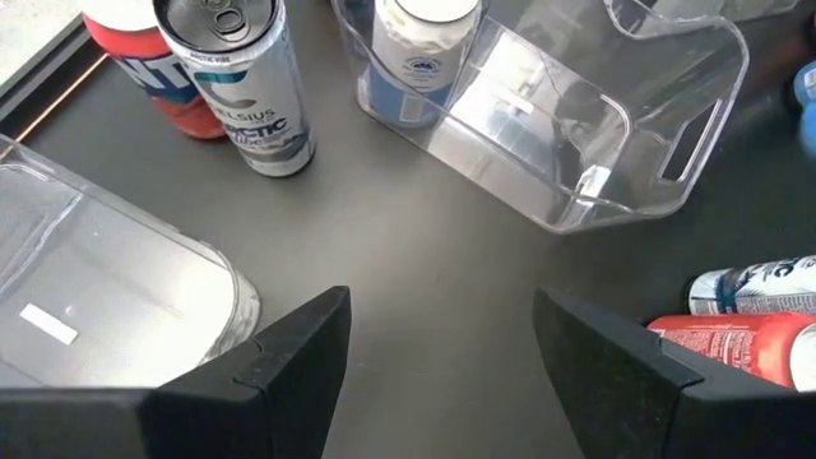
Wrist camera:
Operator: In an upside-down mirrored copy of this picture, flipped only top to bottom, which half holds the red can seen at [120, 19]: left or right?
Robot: left
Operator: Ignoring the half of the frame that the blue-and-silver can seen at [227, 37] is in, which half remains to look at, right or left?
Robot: right
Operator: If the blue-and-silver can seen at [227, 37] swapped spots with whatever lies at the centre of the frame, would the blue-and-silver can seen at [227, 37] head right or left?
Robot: right
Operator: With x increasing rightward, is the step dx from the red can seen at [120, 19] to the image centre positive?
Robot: yes
